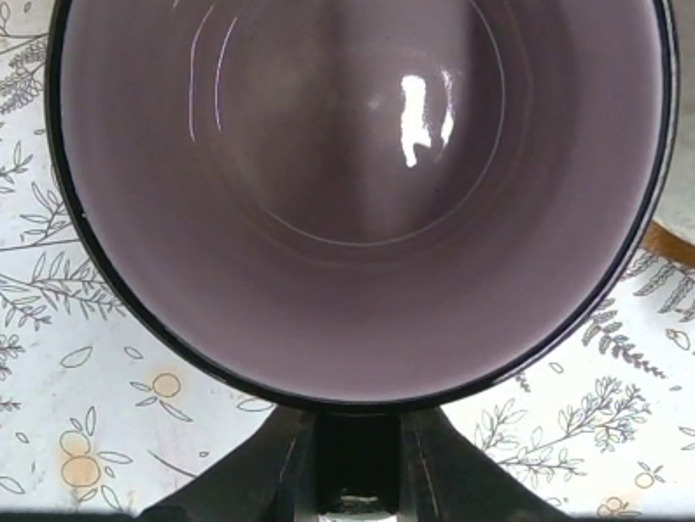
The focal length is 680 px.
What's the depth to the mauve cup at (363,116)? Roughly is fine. ~13 centimeters
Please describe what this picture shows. The picture shows a close view into an empty, glossy, mauve vessel with a black rim, with a dark gripper at the bottom edge and a white surface patterned with leaves and orange fruit or berries behind it.
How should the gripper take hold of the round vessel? Gently, by its rim.
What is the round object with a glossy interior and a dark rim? It appears to be an empty cup or bowl.
